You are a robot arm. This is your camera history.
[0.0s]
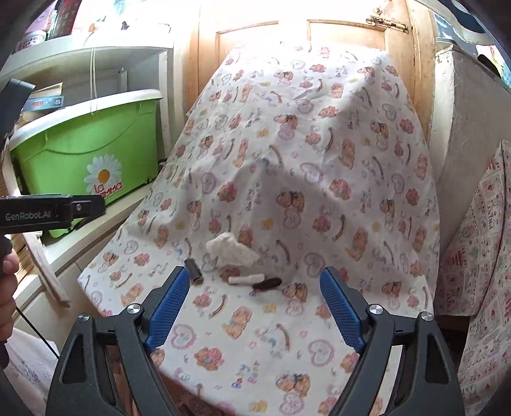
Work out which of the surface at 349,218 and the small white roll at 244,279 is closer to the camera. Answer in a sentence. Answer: The surface at 349,218 is the nearer one.
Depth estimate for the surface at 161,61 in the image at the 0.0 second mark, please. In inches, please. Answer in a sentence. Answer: The depth is 17.1 inches.
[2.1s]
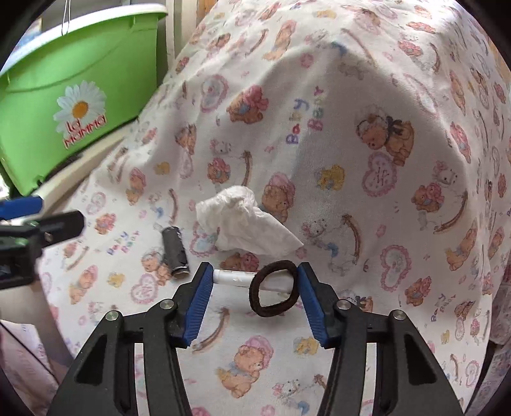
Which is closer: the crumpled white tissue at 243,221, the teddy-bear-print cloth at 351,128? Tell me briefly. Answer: Should be the teddy-bear-print cloth.
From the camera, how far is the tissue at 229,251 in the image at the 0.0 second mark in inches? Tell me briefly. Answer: 10.9 inches.
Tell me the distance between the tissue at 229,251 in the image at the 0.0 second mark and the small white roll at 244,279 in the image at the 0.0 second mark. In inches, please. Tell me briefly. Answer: Roughly 1.8 inches.
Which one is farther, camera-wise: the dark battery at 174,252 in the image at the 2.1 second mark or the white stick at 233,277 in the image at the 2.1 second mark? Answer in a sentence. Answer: The dark battery is the farther one.
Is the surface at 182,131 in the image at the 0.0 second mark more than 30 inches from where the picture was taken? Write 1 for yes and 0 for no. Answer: 0
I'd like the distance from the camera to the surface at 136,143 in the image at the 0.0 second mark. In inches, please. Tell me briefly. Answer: 17.1 inches.
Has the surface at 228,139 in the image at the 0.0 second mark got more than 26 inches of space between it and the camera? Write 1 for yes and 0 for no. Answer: 0
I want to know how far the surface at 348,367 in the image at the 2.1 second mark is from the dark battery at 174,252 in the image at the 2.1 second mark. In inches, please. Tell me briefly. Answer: Estimated: 5.7 inches.
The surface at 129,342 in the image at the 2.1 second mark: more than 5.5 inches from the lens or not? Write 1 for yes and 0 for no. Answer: 0
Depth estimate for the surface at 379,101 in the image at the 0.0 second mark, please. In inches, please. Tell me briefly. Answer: About 10.0 inches.
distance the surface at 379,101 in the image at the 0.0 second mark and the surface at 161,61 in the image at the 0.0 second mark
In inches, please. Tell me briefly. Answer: About 24.8 inches.
